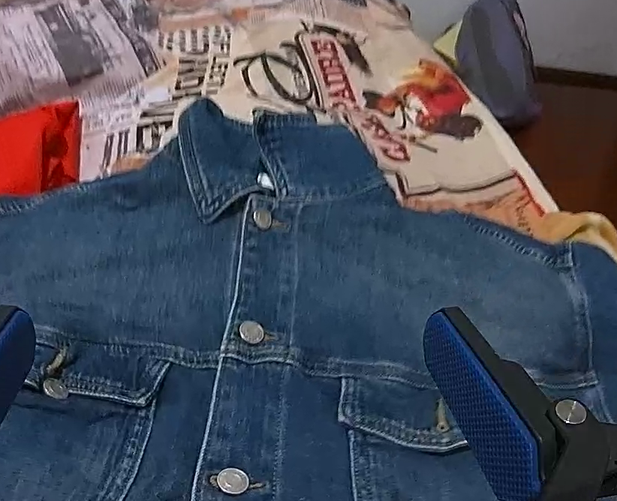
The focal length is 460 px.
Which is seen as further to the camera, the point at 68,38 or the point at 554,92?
the point at 554,92

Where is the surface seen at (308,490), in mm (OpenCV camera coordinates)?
(5, 123, 214)

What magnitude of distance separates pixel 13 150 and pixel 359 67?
1.465 ft

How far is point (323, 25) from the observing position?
0.60m

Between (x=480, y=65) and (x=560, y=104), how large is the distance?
20.19 inches

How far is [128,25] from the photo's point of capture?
59.1 cm

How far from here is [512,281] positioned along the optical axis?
342mm

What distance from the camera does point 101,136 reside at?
446mm

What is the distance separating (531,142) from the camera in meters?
1.41

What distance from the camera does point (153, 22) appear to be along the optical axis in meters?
0.62

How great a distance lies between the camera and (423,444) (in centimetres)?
24.6

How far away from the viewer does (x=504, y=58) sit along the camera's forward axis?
133.2 centimetres

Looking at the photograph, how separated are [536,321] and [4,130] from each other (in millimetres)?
533

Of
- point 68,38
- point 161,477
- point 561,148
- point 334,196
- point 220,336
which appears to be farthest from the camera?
point 561,148

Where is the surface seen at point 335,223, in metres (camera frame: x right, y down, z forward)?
(0.021, -0.021, 0.358)

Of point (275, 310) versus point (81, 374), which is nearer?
point (81, 374)

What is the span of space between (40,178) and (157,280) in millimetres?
172
